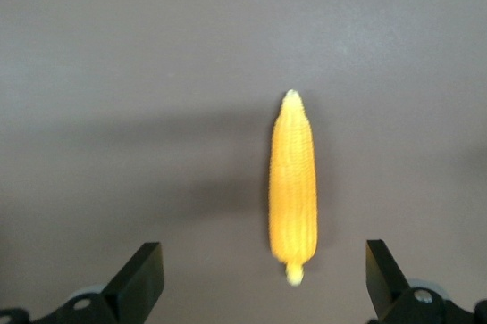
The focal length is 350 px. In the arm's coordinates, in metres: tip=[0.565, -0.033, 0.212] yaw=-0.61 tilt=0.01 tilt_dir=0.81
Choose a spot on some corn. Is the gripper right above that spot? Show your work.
Corn: pixel (292, 200)
Going straight down, the gripper lands at: (275, 159)
Error right in the image ~ 0.016 m
Error up in the image ~ -0.039 m
Image right, in the arm's axes = (cos(yaw), sin(yaw)) = (cos(-0.61), sin(-0.61)) = (0.820, -0.573)
Image up, in the arm's axes = (-sin(yaw), cos(yaw)) = (0.573, 0.820)
Move = error right * image right + error up * image up = 0.016 * (0.820, -0.573) + (-0.039) * (0.573, 0.820) = (-0.009, -0.041) m
Goal = tip + move = (0.565, -0.033) + (-0.009, -0.041) = (0.556, -0.074) m
Distance to move = sqrt((-0.009)**2 + (-0.041)**2) = 0.042 m
Lined up (within 0.02 m)? 0.042 >= 0.02, so no
